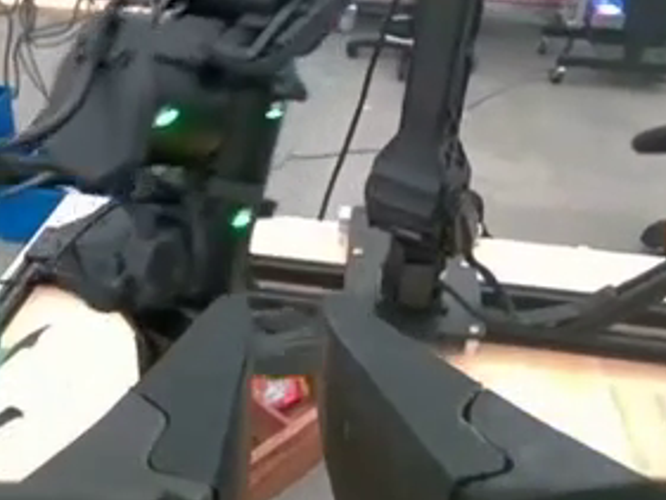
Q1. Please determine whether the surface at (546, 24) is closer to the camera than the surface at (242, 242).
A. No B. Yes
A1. A. No

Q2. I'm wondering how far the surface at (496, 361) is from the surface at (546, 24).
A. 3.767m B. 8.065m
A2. A. 3.767m

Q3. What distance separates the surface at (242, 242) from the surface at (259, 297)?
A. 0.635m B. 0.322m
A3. B. 0.322m

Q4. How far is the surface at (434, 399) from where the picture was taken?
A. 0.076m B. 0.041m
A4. A. 0.076m

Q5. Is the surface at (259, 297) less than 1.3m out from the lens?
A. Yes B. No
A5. A. Yes

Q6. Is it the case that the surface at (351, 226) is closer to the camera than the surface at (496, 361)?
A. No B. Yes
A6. A. No

